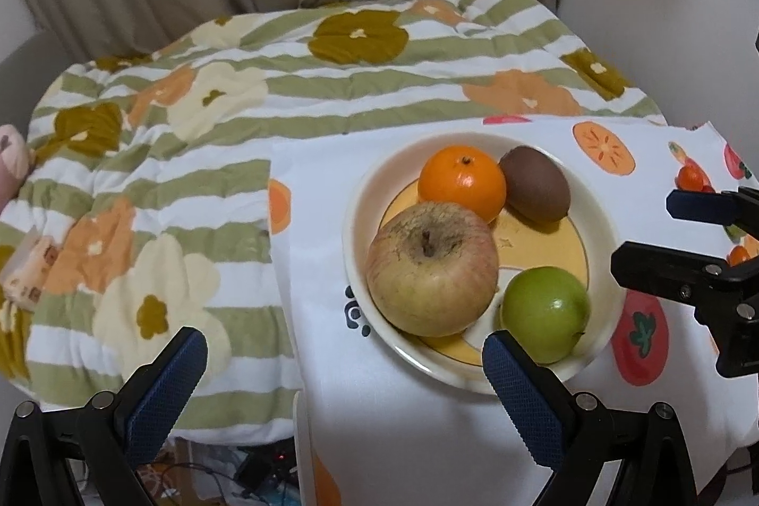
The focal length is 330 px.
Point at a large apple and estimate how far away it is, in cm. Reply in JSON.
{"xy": [432, 263], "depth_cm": 14.7}
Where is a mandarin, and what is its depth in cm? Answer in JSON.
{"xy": [461, 174], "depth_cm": 19.2}
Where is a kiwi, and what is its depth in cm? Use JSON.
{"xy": [538, 188], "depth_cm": 20.1}
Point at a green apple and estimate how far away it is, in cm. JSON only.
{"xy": [544, 304], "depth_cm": 14.7}
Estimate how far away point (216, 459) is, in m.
0.547
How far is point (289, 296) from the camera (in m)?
0.213
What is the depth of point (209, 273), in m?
0.467
